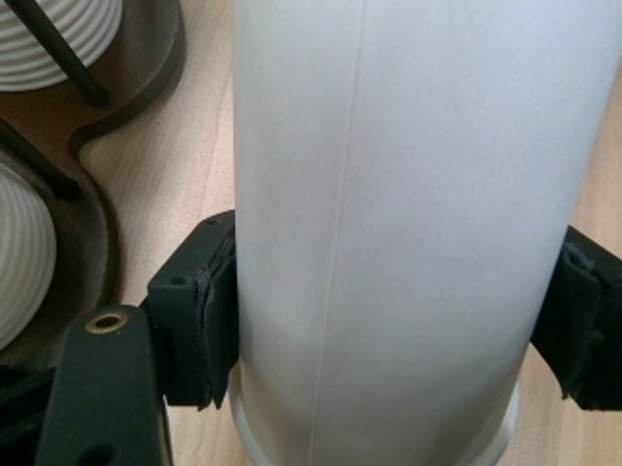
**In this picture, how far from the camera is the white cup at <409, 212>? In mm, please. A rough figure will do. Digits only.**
48

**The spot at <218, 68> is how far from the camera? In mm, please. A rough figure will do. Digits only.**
185

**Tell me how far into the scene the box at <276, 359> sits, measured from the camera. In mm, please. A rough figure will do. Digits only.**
Not in the image.

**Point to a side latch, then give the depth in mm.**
Not in frame.

